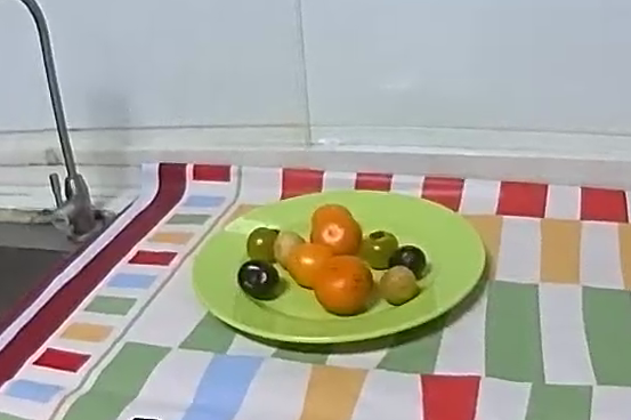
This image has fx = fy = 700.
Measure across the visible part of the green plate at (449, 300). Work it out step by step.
True size ≈ 22.0 cm
Edge pixels: (192, 284), (487, 254)
Size in pixels = √((487 - 192)² + (284 - 254)²) = 297 px
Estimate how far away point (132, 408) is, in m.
0.403
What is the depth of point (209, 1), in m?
0.621
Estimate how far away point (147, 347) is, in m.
0.459
